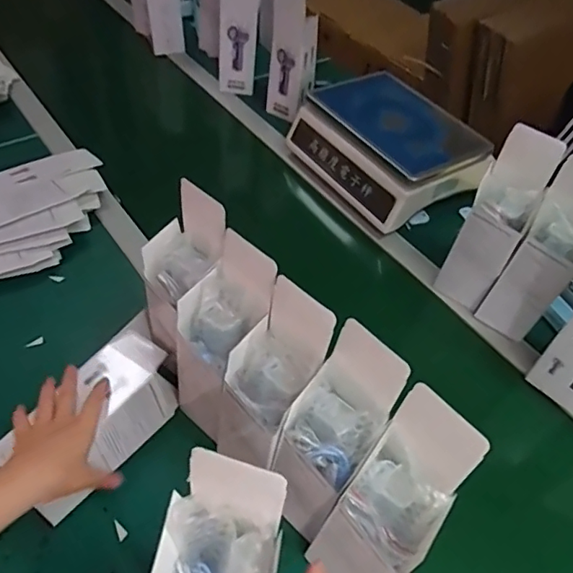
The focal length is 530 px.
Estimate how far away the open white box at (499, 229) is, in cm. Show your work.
Opposite edges: (540, 132), (456, 302)
True span ≈ 25.6 cm
Span in the image = √((540 − 456)² + (302 − 132)²) = 190 px
Distance from the camera = focal length × true span ÷ span in the image = 530 × 25.6 ÷ 190 = 71.4 cm
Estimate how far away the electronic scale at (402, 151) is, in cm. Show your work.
Opposite edges: (311, 90), (457, 193)
True span ≈ 31.0 cm
Span in the image = √((457 − 311)² + (193 − 90)²) = 179 px
Distance from the camera = focal length × true span ÷ span in the image = 530 × 31.0 ÷ 179 = 91.8 cm
